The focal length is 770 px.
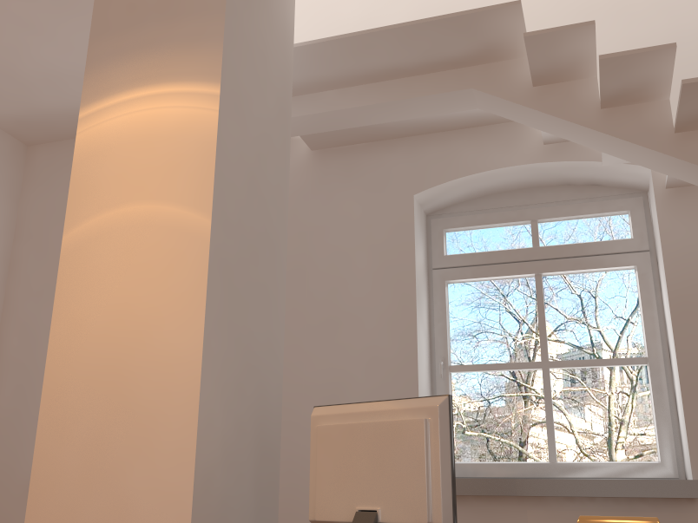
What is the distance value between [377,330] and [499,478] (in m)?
1.05

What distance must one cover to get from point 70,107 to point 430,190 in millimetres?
2507

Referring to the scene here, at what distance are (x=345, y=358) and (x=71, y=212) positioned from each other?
199 centimetres

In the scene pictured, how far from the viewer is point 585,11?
4606 millimetres

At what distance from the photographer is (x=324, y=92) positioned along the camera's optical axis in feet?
13.8

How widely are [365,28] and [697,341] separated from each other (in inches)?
109

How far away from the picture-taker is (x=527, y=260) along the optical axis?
182 inches

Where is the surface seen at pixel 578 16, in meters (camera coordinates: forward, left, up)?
(4.61, -1.36, 1.46)

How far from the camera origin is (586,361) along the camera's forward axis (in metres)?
4.35

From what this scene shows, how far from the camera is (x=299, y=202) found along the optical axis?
4820 millimetres

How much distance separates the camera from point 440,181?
457 centimetres

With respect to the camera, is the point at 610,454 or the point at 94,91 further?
the point at 610,454

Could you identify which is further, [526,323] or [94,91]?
[526,323]

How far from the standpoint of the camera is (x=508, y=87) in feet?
12.7

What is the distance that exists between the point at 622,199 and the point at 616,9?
1.12m

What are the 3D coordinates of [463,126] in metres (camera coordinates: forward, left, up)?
(4.59, -0.68, 0.81)

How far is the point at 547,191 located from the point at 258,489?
8.94 feet

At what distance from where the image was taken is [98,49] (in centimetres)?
310

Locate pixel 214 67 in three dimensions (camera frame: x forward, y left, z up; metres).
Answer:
(2.89, 0.51, 0.74)

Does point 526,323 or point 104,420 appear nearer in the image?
point 104,420

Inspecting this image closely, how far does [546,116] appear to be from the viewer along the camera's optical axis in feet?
12.5

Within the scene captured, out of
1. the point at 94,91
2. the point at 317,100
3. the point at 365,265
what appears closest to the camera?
the point at 94,91

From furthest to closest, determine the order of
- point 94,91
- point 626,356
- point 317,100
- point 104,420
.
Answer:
point 626,356
point 317,100
point 94,91
point 104,420
